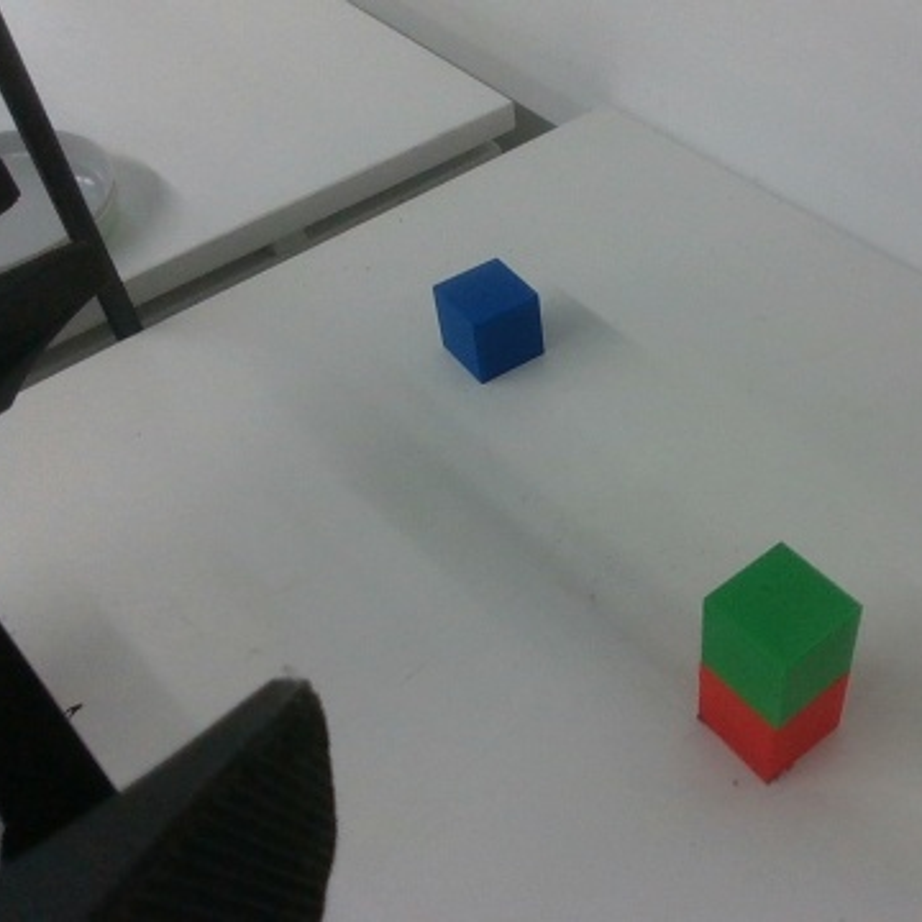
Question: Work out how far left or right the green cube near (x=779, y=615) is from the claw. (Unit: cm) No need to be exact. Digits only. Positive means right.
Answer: +6

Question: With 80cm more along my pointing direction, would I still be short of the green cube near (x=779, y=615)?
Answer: no

